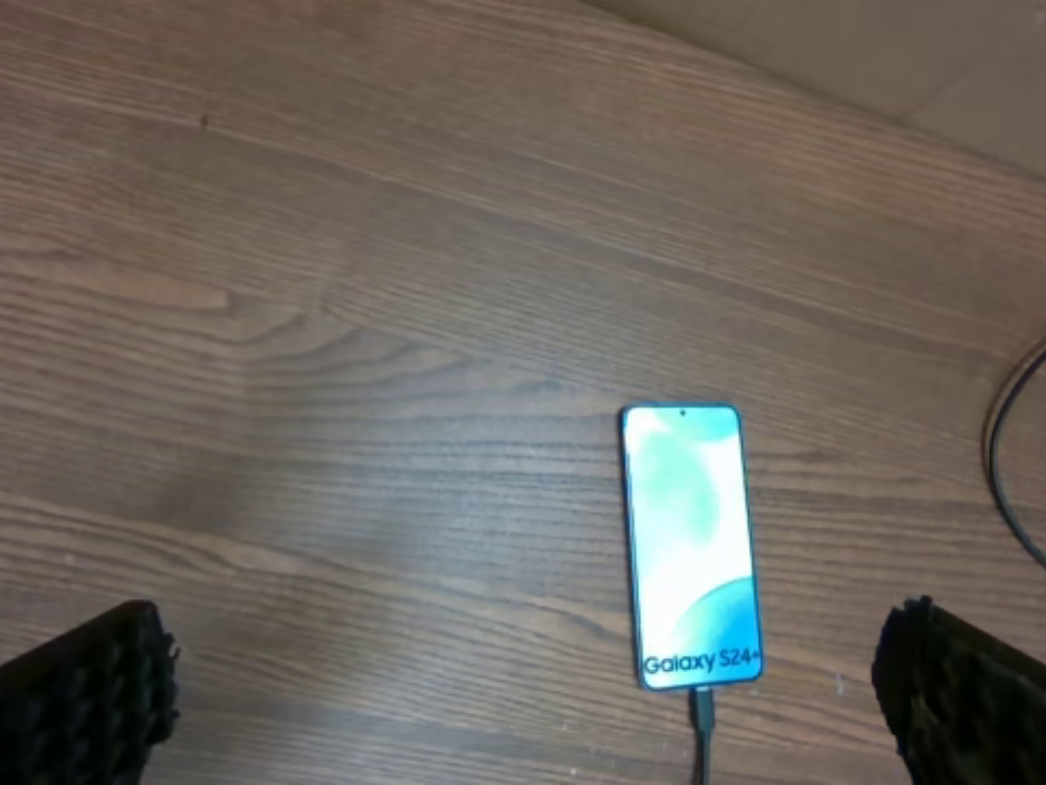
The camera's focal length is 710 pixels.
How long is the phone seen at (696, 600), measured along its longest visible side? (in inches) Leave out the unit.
6

